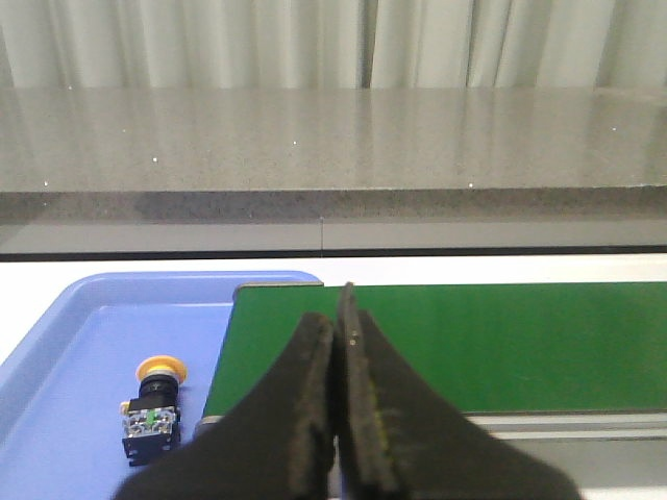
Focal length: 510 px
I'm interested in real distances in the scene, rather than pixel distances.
From the point at <162, 217> to the point at <247, 233> it is 10.2 cm.
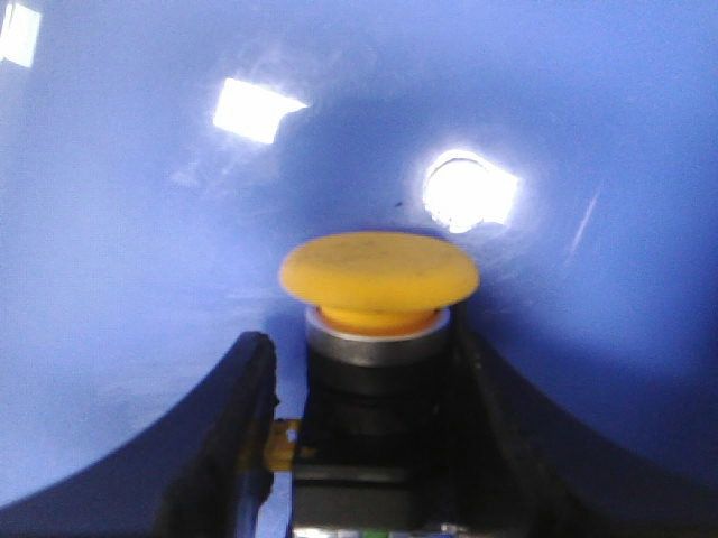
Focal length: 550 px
From the point at <460, 204> to the point at <570, 331> it is 4.0 cm.
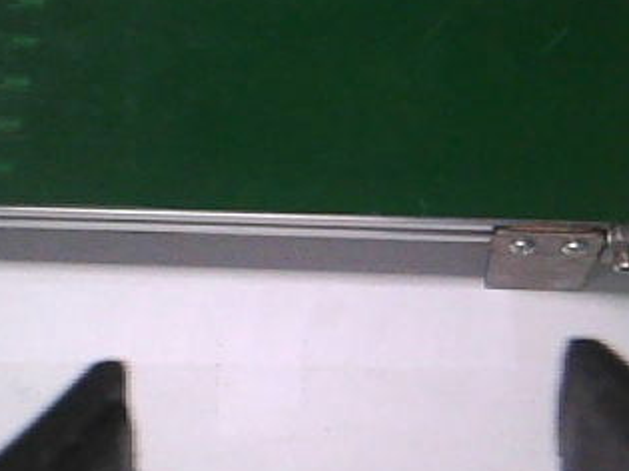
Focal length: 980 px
From the point at <206, 440> to the point at <6, 112> it is 13.2 cm.
